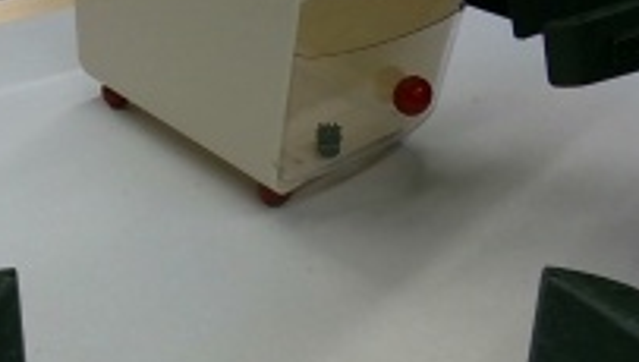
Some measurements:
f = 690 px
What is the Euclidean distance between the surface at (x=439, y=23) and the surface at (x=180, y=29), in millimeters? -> approximately 118 mm
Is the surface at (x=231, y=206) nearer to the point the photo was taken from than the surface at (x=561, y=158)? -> yes
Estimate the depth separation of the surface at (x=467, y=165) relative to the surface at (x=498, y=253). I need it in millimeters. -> approximately 65 mm
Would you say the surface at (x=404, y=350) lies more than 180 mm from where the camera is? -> yes
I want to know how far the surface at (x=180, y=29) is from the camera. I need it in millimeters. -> approximately 309 mm
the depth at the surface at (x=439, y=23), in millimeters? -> approximately 332 mm
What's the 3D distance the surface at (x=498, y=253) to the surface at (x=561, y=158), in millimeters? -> approximately 109 mm
